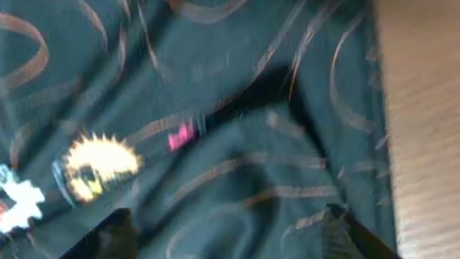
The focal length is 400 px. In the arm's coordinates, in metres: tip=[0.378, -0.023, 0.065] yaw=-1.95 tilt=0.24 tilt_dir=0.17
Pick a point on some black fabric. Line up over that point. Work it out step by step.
Black fabric: pixel (108, 51)
Spot straight below the gripper: (249, 134)
Error right in the picture ≈ -0.060 m
Error up in the picture ≈ 0.035 m
Picture right, in the arm's axes = (cos(yaw), sin(yaw)) = (cos(-1.95), sin(-1.95)) = (-0.370, -0.929)
Picture up, in the arm's axes = (-sin(yaw), cos(yaw)) = (0.929, -0.370)
Move = error right × picture right + error up × picture up = -0.060 × (-0.370, -0.929) + 0.035 × (0.929, -0.370) = (0.055, 0.043) m
Goal = tip + move = (0.378, -0.023) + (0.055, 0.043) = (0.433, 0.020) m
Distance to move = √(0.055² + 0.043²) = 0.070 m
Lined up to begin with (within 0.02 m)? 0.070 ≥ 0.02, so no
